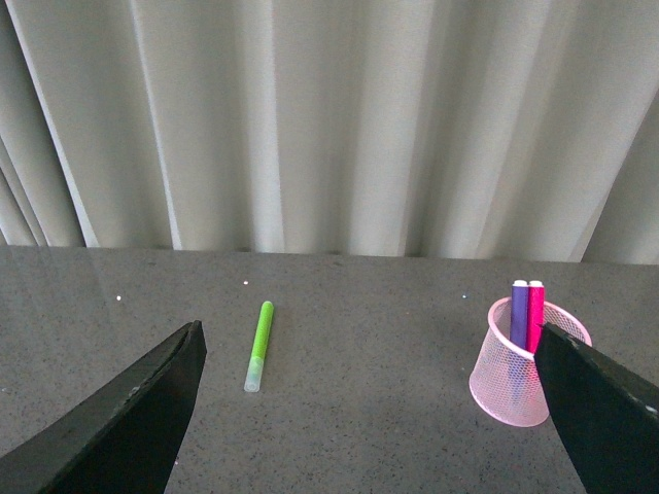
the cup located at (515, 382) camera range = 15 inches
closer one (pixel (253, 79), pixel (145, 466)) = pixel (145, 466)
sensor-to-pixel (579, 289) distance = 24 inches
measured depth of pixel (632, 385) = 3 inches
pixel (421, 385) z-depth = 17 inches
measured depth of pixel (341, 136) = 23 inches
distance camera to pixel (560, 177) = 24 inches
